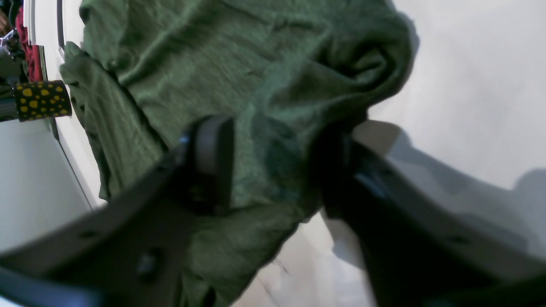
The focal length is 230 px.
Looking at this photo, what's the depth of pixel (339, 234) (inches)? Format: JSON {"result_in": 4.6}
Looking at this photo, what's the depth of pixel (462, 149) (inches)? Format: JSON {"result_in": 3.1}
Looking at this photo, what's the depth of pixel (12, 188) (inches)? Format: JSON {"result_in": 29.3}
